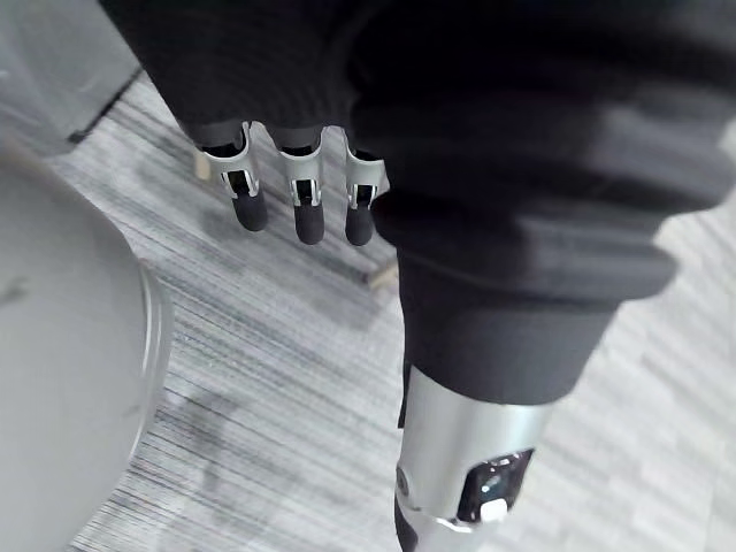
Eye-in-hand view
Given 0.3 metres, is the point at column 10, row 263 nearer the camera than that?
A. No
B. Yes
=> B
Given 0.07 metres, is the point at column 55, row 405 nearer the camera than that?
A. No
B. Yes
=> A
Given 0.097 metres, is the point at column 329, row 122 nearer the camera than that?
A. Yes
B. No
=> A
